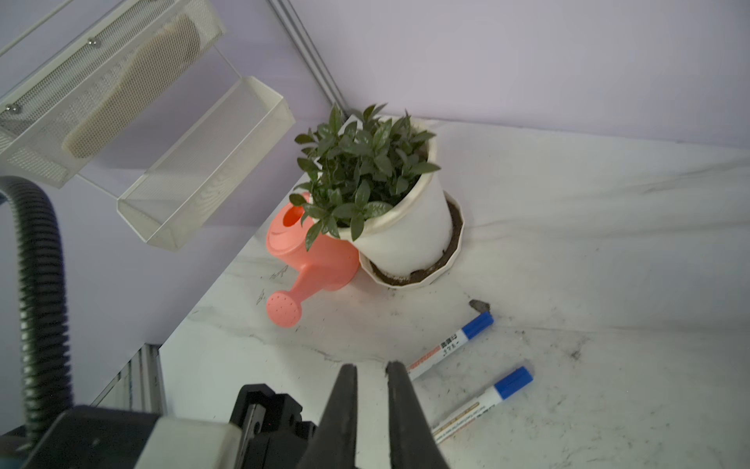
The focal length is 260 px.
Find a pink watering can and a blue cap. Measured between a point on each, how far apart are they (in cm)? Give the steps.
Pink watering can: pixel (326, 266), depth: about 37.5 cm
Blue cap: pixel (519, 378), depth: about 24.8 cm
Gap in the image plane: about 21.9 cm
Depth gap = 37.5 - 24.8 = 12.7 cm
Total distance = sqrt(gap in the image plane^2 + depth gap^2) = sqrt(21.9^2 + 12.7^2) = 25.3 cm
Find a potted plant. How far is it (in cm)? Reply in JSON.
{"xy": [379, 206], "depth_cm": 22.7}
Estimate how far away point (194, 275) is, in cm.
62.3
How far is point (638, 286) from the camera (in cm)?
24.9
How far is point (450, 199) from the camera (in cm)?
38.3
